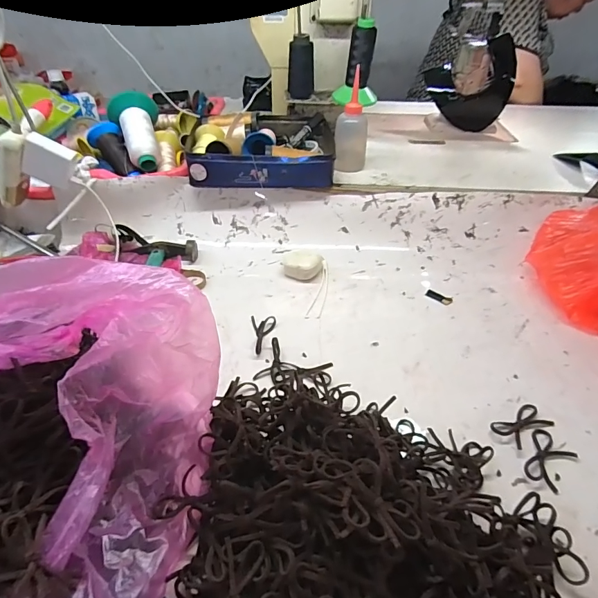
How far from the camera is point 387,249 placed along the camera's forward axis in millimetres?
704

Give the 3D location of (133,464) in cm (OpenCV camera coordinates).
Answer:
(-15.3, 15.3, 36.4)

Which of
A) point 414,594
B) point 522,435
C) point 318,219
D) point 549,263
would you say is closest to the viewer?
point 414,594

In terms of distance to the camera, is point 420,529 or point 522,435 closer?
point 420,529

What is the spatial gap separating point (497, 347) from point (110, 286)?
49.3 centimetres

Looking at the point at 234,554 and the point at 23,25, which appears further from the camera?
the point at 23,25

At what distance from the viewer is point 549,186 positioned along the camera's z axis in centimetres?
72.1

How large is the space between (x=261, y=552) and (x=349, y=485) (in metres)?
0.091

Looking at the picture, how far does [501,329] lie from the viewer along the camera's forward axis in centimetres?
57.5

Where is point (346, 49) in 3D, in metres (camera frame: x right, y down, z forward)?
(0.094, -0.494, 0.779)

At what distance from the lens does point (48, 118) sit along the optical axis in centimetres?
76.9

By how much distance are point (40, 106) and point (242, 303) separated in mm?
579

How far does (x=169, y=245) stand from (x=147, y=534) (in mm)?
458

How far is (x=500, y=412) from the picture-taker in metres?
0.464

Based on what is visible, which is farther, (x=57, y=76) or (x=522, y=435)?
(x=57, y=76)

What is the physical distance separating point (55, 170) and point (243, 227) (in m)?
0.308

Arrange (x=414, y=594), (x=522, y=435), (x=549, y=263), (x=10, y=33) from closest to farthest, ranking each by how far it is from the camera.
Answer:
1. (x=414, y=594)
2. (x=522, y=435)
3. (x=549, y=263)
4. (x=10, y=33)

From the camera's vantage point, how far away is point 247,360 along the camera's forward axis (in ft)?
1.706

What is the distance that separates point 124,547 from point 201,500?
0.236 feet

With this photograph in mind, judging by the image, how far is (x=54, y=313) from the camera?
12.28 inches

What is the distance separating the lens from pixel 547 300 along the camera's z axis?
60.8cm

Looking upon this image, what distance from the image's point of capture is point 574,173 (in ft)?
2.565

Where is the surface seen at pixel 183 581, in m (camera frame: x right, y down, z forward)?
(-0.095, 0.231, 0.322)
